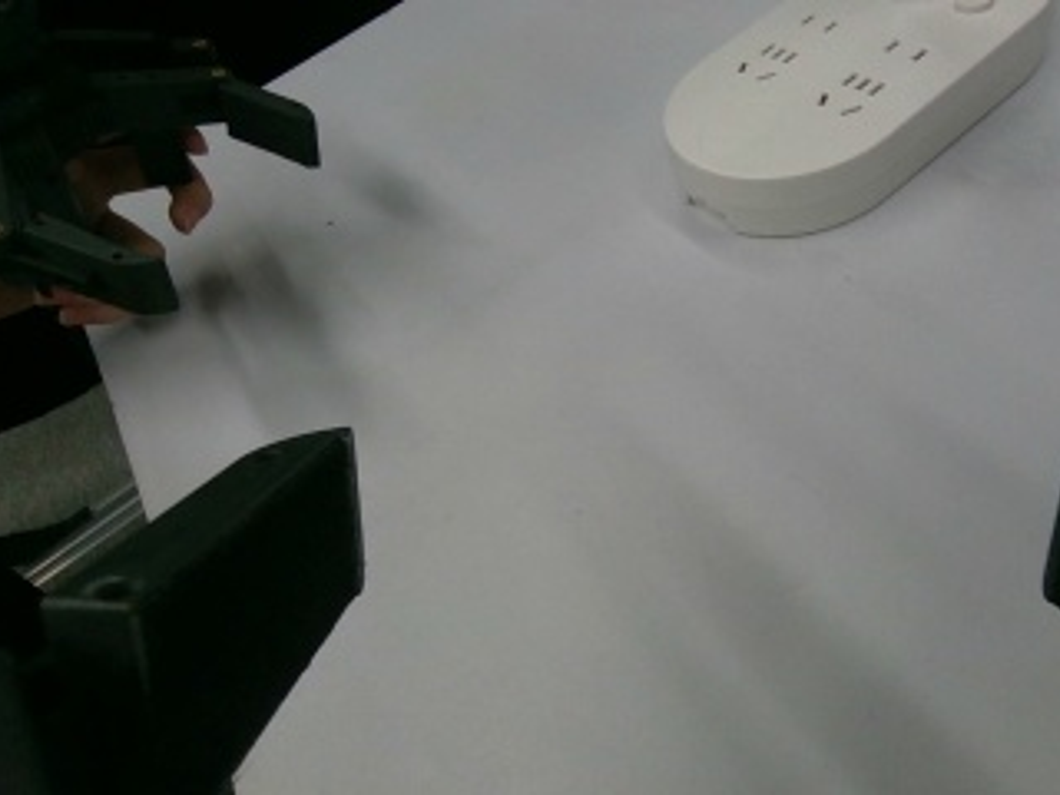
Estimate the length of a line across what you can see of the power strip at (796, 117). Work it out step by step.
Actual size ≈ 12.1 cm
Edges: (667, 117), (978, 117)
Size in the image = 978 − 667 = 311 px
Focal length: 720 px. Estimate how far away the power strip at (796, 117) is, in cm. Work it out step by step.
Depth = focal length × actual size / size in the image = 720 × 12.1 / 311 = 28.0 cm
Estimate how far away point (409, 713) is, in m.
0.213
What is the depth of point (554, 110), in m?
0.371
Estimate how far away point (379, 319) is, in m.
0.316
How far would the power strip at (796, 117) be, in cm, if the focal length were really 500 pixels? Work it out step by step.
Depth = focal length × actual size / size in the image = 500 × 12.1 / 311 = 19.5 cm
